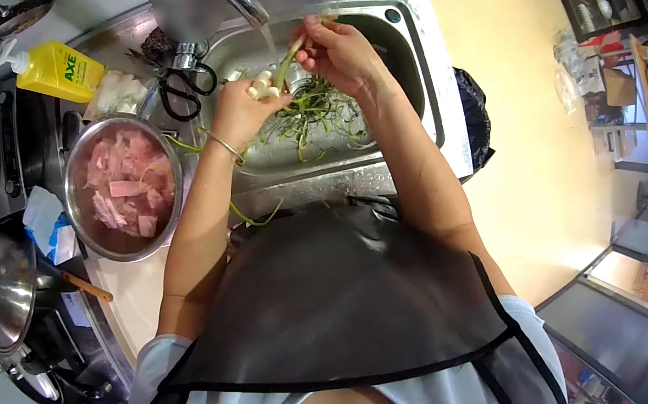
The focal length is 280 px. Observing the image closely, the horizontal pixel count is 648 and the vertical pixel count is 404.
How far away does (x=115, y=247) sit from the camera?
16.48 inches

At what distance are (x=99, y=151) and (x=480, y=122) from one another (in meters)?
1.179

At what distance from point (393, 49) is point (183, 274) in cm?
63.1

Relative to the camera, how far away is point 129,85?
411 mm

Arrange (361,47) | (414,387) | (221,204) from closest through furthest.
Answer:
(414,387)
(361,47)
(221,204)

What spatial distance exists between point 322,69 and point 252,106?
0.096 meters

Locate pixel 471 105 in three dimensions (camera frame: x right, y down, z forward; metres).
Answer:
(0.579, -0.360, 0.935)

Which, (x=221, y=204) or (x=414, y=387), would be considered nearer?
(x=414, y=387)

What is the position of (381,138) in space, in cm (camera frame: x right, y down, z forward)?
(6.6, -7.1, 30.8)

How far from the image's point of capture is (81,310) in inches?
18.07

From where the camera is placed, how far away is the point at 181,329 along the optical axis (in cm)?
23.1

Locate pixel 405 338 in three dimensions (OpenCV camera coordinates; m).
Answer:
(0.062, 0.098, 0.181)

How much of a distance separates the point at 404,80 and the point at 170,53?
0.506m

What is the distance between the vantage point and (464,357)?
158mm

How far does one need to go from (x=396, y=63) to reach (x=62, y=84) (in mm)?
698

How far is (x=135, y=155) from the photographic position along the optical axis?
1.304 feet

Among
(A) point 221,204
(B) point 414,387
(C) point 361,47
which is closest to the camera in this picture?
(B) point 414,387

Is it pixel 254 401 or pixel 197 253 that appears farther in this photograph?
pixel 197 253

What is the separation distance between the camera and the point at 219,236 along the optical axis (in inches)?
12.03

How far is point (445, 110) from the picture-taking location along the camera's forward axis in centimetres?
54.9

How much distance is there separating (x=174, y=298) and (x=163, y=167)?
23.8cm

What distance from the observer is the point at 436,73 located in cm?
53.7
